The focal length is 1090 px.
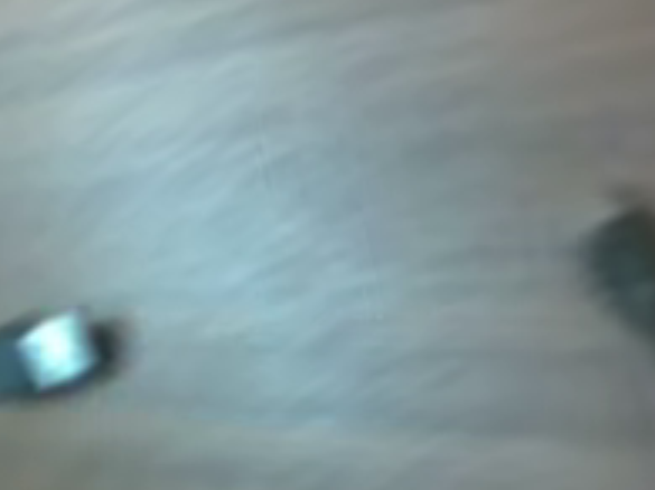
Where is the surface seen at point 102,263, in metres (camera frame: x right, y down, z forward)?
(-0.043, 0.004, 0.208)

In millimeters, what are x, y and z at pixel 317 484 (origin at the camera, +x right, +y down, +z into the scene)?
(-2, 39, 182)

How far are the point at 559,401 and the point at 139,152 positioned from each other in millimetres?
87

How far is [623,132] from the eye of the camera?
16.3 centimetres

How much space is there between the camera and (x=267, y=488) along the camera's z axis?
0.186m

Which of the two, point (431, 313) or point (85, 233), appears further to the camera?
point (85, 233)

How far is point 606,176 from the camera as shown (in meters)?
0.164

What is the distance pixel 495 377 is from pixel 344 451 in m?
0.027

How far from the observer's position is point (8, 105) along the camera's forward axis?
8.85 inches

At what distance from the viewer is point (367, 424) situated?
178 millimetres

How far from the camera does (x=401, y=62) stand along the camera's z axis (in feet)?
0.590

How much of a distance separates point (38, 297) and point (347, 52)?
8.0 centimetres

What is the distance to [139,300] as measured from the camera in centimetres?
20.3

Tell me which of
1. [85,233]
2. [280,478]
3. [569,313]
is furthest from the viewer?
[85,233]

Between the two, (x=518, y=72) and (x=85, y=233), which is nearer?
(x=518, y=72)

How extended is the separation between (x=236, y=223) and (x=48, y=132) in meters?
0.052

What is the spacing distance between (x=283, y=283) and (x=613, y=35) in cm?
6.2

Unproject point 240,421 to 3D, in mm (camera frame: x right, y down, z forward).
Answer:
(-15, 30, 189)

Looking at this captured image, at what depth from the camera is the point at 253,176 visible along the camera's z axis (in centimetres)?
19.2

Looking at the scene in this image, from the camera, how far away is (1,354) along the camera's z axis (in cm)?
22.0

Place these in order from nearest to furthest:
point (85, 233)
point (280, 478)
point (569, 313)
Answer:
point (569, 313) → point (280, 478) → point (85, 233)

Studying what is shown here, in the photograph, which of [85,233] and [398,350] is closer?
[398,350]
